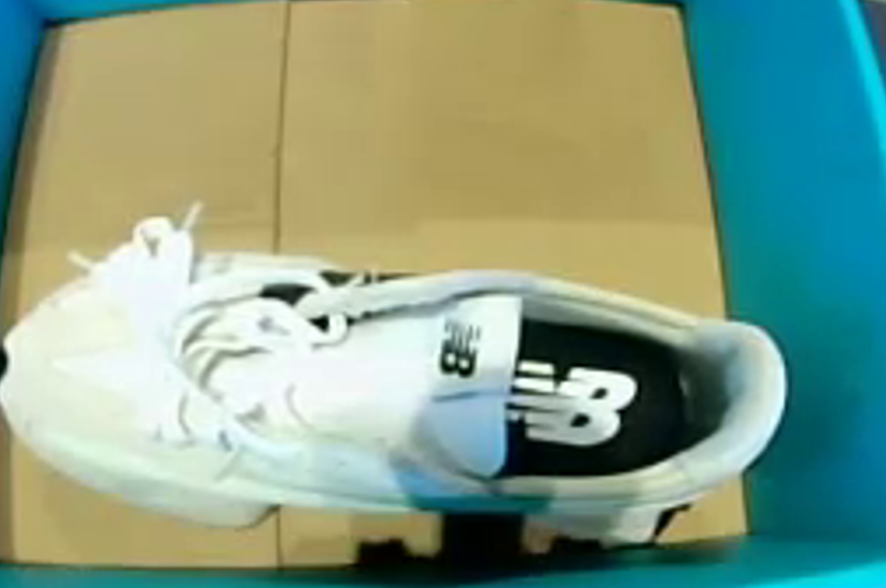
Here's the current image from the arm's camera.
Question: Please work out how wide the white sneaker is. I need it in metres. No need to be exact. Tell me briefly.
Answer: Best guess: 0.07 metres.

Question: Range to the tongue, in metres? No need to be exact. Tell me briefly.
Answer: 0.21 metres.

Question: What's the distance to the white sneaker from the camera position, in metres? No need to be exact. Tell me briefly.
Answer: The camera is 0.22 metres from the white sneaker.

